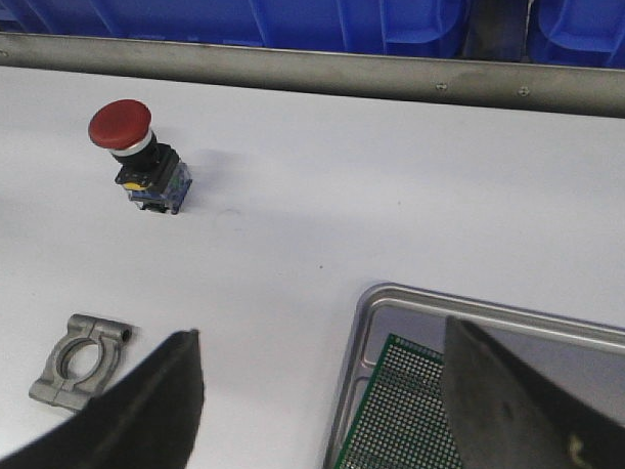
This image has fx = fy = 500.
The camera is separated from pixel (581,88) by 13 inches.
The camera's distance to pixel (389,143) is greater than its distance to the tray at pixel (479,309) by 3 inches.
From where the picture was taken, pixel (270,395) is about 11 inches away.
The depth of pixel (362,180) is 14 inches.
